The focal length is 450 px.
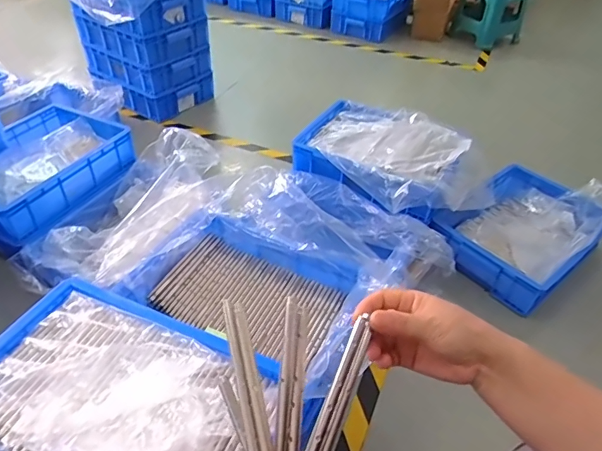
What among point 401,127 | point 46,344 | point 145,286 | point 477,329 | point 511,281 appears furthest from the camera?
point 401,127

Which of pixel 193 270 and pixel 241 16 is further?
pixel 241 16

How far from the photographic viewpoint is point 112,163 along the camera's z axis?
1.20 metres

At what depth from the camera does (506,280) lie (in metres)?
1.04

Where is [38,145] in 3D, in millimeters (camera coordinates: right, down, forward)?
(-743, -226, 1255)

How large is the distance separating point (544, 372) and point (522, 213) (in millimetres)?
956

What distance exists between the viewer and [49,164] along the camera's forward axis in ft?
3.89

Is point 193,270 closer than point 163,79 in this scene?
Yes

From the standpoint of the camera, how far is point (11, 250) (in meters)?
1.05

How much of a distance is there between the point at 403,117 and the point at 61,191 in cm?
91.0

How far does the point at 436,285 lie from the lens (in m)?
1.10

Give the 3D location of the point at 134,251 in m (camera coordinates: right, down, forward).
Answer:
(-0.395, 0.061, 1.057)

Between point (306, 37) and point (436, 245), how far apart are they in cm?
172.3

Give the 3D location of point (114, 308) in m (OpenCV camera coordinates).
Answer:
(-0.275, 0.122, 0.656)

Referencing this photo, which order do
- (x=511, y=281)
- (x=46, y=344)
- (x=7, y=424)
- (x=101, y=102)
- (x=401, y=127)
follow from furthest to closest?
(x=101, y=102) > (x=401, y=127) > (x=511, y=281) > (x=46, y=344) > (x=7, y=424)

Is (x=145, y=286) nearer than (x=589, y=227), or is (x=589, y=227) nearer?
(x=145, y=286)

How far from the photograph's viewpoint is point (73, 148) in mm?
1243

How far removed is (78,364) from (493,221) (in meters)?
1.04

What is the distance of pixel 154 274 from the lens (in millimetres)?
878

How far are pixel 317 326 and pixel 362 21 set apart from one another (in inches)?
74.98

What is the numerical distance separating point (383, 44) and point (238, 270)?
65.13 inches

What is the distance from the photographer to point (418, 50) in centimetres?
211.7

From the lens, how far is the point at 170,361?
1.899ft
